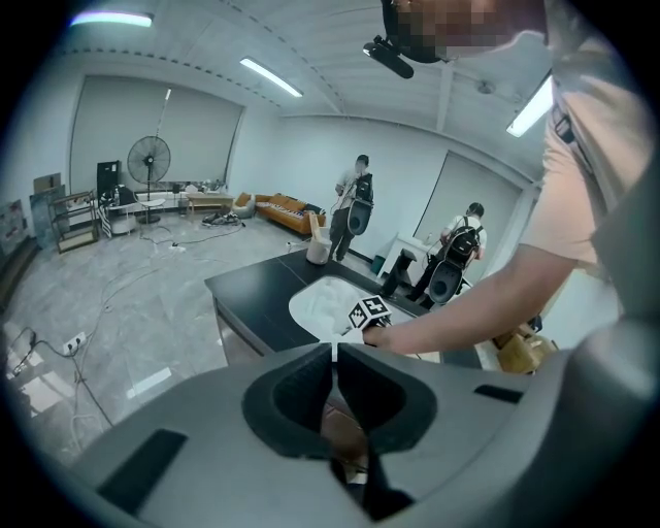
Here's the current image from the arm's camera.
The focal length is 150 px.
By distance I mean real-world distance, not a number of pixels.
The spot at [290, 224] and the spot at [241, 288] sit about 2.9 m from each other.
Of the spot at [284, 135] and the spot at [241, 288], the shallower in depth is the spot at [241, 288].
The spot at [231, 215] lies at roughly 2.7 m from the camera.
